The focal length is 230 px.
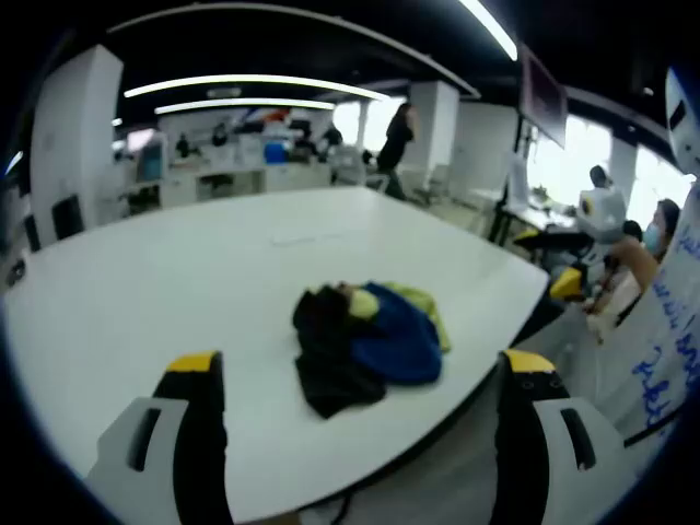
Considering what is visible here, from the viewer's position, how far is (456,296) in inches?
19.52

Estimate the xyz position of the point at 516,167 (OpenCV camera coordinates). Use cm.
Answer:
(73.3, -41.0, 84.4)

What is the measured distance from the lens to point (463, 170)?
4.534 meters

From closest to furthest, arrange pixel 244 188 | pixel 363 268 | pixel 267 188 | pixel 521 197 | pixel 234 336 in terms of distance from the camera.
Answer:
1. pixel 234 336
2. pixel 363 268
3. pixel 521 197
4. pixel 267 188
5. pixel 244 188

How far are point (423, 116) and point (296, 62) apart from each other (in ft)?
9.004

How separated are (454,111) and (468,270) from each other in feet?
15.540

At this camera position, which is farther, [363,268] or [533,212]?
[533,212]

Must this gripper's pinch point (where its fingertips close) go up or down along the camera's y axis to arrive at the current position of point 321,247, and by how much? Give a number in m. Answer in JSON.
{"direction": "up", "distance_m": 0.074}

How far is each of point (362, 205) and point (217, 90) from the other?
5.885 meters

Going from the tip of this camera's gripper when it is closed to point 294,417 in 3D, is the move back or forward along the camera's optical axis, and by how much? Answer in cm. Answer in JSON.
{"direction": "forward", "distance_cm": 10.4}

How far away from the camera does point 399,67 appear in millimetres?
3287

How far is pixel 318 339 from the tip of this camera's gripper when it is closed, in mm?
205

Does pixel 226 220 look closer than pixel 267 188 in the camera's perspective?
Yes

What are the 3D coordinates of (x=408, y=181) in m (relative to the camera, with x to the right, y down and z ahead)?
(0.888, -1.344, 3.960)

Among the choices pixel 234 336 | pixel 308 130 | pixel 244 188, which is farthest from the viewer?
pixel 308 130

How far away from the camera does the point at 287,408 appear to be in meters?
0.237

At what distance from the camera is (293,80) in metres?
3.758

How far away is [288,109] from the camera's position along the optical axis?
4.837 metres

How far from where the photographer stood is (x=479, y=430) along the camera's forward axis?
0.735ft

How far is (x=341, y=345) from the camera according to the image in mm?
303

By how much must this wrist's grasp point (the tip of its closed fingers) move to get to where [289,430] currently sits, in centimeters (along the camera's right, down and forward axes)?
(-8.0, 15.5, 8.6)

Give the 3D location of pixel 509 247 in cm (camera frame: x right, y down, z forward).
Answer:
(180.2, -10.2, 238.1)

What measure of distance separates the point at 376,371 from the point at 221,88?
6.521 m

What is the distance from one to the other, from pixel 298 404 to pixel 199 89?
6619 millimetres

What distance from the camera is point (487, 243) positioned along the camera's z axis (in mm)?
833

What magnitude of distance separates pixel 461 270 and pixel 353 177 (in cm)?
214.9

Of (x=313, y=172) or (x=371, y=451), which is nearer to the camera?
(x=371, y=451)
